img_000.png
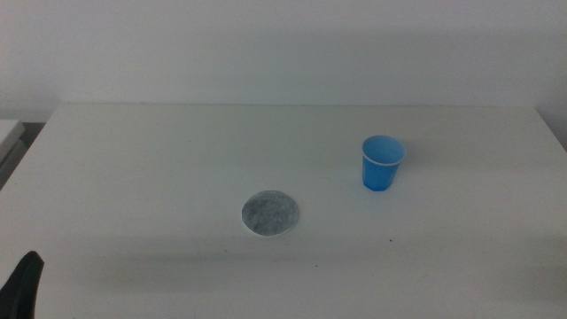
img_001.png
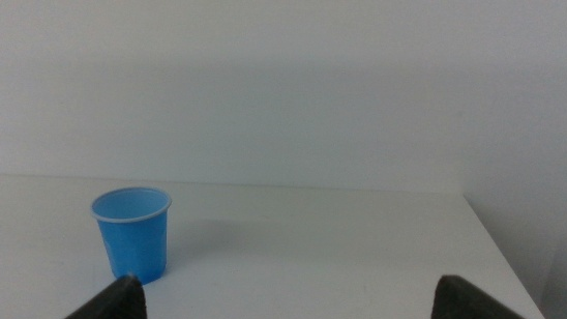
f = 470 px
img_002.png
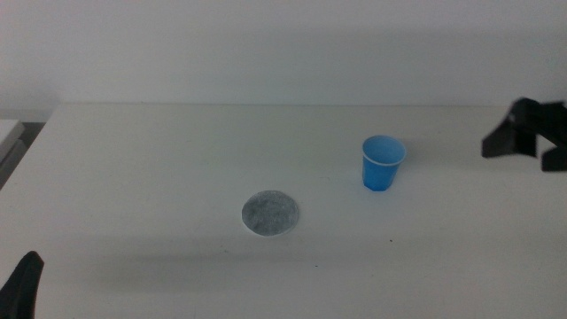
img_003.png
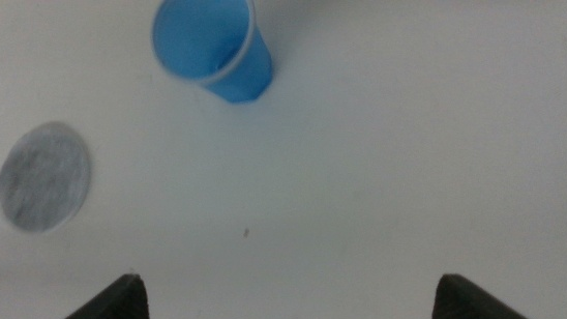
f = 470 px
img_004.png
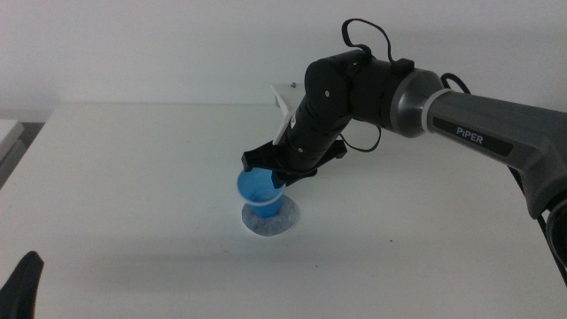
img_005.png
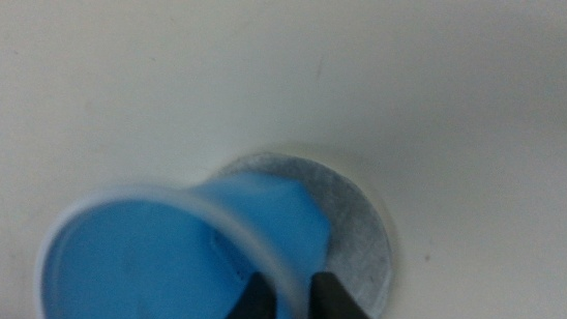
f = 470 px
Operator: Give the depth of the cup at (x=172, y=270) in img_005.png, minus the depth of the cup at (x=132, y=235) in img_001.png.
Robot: -244 millimeters
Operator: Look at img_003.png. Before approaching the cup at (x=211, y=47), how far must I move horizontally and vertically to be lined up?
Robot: left 46 millimeters and up 51 millimeters
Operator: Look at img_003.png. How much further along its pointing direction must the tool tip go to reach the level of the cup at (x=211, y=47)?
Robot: 257 millimeters
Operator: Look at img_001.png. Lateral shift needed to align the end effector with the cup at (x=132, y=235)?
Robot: left 122 millimeters
